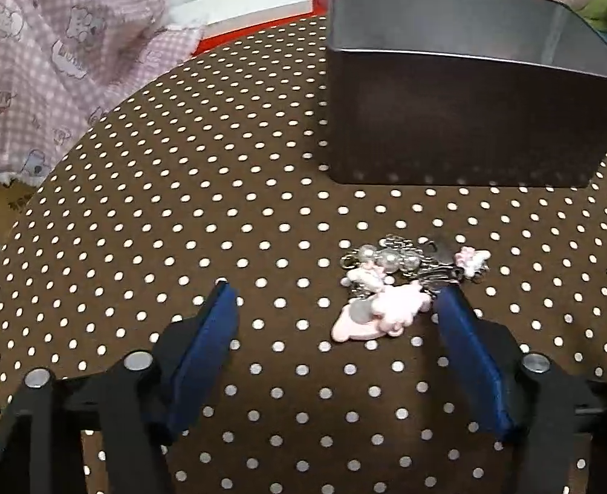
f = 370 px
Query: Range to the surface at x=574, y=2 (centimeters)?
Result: The surface at x=574, y=2 sits about 74.4 centimeters away.
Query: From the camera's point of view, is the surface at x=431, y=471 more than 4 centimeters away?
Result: yes
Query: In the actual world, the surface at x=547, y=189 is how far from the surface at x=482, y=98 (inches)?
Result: Roughly 2.9 inches.
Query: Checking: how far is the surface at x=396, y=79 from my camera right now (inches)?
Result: Looks like 4.6 inches.
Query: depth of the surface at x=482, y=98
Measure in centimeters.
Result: Maybe 12.0 centimeters.
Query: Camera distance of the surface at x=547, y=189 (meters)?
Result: About 0.156 meters from the camera.
